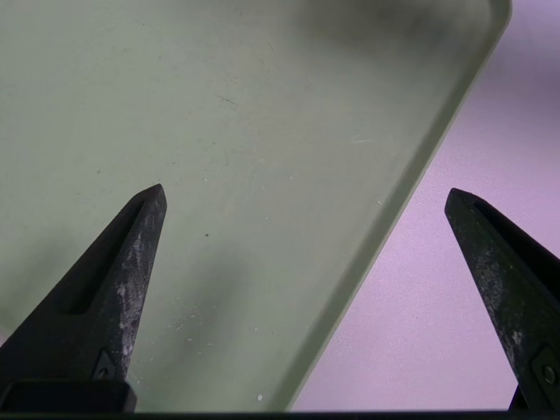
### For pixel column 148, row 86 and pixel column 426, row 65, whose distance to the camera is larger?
Pixel column 426, row 65.

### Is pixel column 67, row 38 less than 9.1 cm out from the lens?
Nope.

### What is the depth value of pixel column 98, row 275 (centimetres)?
8.4 cm.

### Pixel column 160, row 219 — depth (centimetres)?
11.9 cm.

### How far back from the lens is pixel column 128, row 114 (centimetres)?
20.2 cm.

